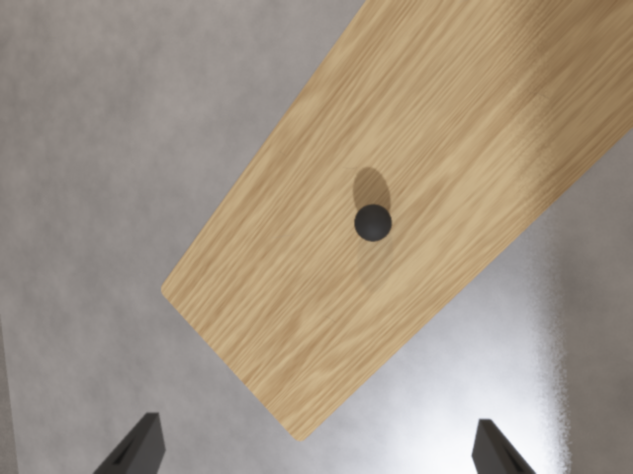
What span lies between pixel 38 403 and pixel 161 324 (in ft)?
0.741

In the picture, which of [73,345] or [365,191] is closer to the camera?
[365,191]

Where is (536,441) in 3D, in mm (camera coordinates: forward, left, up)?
(297, -163, -152)

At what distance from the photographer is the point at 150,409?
1.391ft

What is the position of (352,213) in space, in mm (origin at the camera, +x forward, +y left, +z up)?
(326, -29, 19)

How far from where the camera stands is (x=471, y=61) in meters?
0.285

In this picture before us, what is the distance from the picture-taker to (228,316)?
1.237ft

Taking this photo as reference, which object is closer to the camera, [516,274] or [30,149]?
[516,274]

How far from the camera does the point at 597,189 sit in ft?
0.879

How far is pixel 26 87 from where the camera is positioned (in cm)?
43.9

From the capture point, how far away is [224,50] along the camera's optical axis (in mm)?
352

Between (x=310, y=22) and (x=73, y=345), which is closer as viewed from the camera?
(x=310, y=22)

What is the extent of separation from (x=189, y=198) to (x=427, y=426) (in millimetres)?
288

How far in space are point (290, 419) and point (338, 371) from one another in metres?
0.070

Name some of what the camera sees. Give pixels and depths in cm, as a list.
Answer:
- ball (373, 222): 29.2 cm

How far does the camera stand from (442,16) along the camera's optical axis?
28.9 centimetres

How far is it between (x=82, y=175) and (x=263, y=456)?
0.340 m

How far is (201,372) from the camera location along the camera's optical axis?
39.6 centimetres
